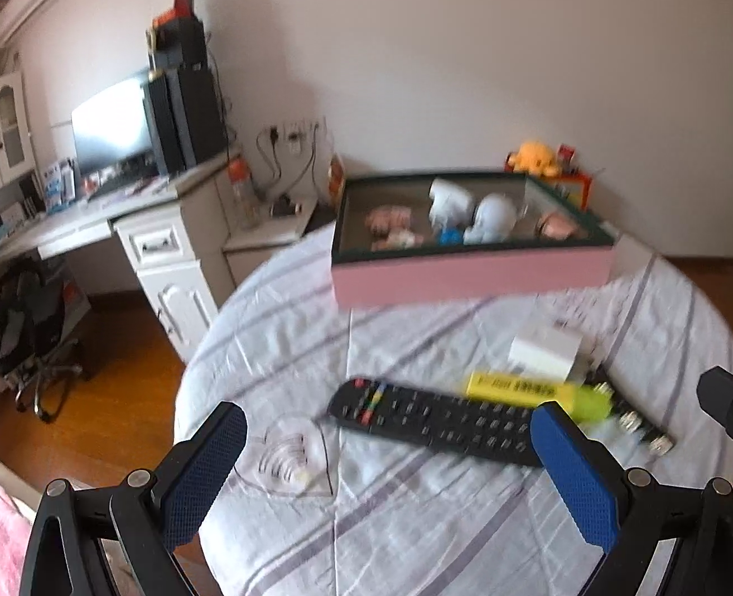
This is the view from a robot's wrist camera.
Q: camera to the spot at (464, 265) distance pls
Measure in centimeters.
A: 28.7 cm from the camera.
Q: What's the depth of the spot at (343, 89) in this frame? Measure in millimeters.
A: It's 1144 mm away.
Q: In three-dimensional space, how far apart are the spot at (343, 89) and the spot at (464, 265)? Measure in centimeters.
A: Close to 116.7 cm.
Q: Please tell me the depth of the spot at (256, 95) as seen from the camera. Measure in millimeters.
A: It's about 1151 mm away.
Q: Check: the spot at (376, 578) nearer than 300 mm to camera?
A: yes
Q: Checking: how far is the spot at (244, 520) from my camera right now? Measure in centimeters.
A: 15.9 cm from the camera.
